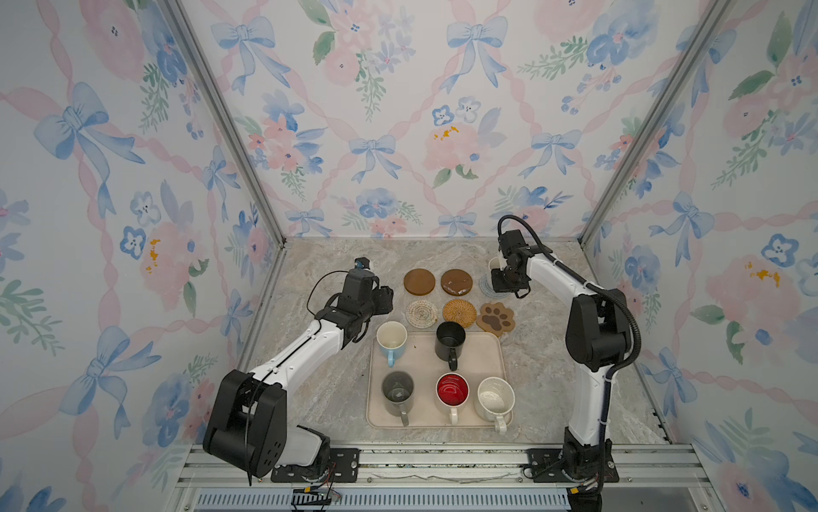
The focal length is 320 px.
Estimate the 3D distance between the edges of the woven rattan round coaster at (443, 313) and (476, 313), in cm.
10.9
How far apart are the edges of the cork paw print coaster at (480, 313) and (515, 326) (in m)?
0.112
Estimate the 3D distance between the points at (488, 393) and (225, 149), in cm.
101.0
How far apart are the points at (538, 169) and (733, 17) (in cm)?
50.2
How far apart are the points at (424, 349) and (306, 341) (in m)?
0.471
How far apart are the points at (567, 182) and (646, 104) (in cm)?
28.0
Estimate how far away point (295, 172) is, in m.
1.045
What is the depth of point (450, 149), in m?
0.991
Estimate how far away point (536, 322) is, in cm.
100.7
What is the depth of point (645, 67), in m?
0.810
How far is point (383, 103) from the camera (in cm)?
88.7
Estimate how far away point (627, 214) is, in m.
1.025
